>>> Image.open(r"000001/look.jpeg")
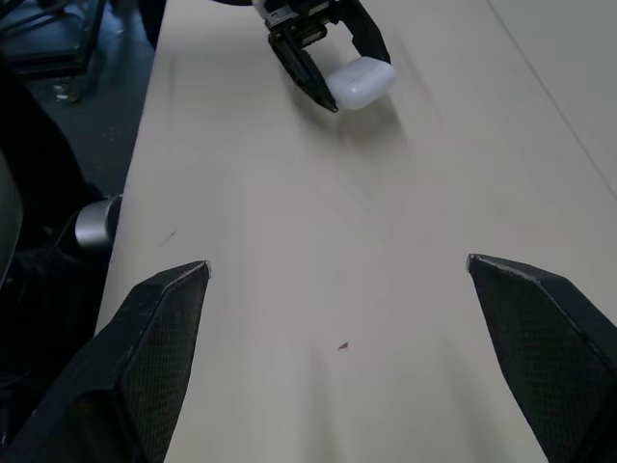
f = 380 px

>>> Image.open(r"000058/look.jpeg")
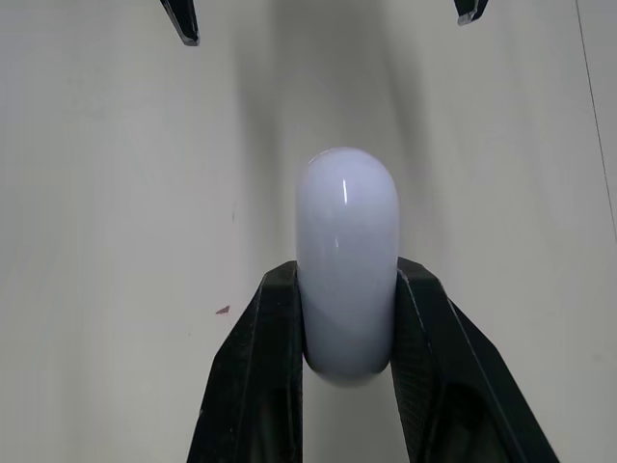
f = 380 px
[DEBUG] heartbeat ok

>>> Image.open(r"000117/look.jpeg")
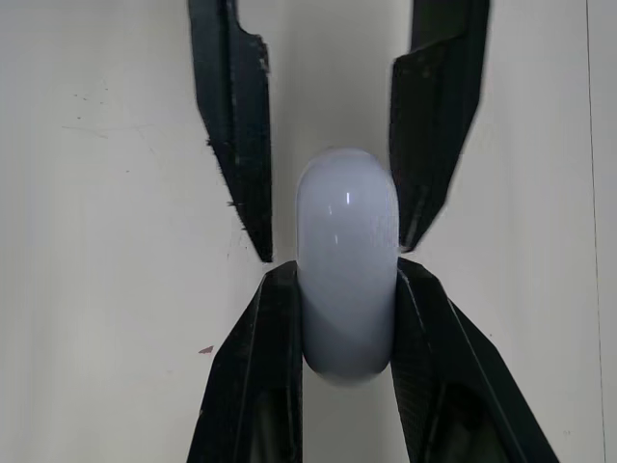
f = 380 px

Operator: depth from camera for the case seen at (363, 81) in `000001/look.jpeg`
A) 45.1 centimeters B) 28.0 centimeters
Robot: B
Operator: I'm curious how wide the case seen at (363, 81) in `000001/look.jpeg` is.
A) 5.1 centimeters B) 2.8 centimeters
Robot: A
